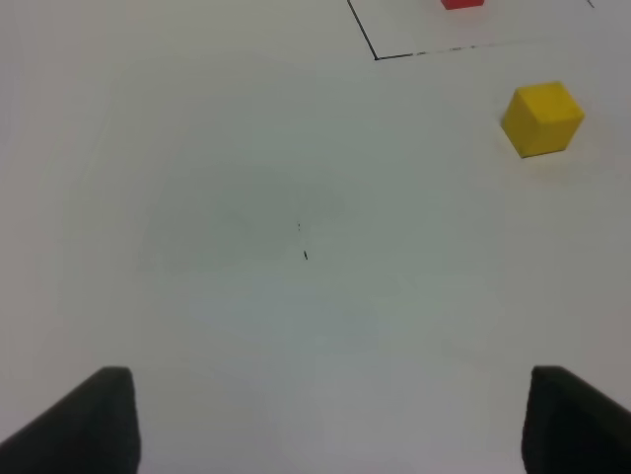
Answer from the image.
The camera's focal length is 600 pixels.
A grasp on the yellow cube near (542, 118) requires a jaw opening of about 6.0 cm.
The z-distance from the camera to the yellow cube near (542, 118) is 44.3 cm.
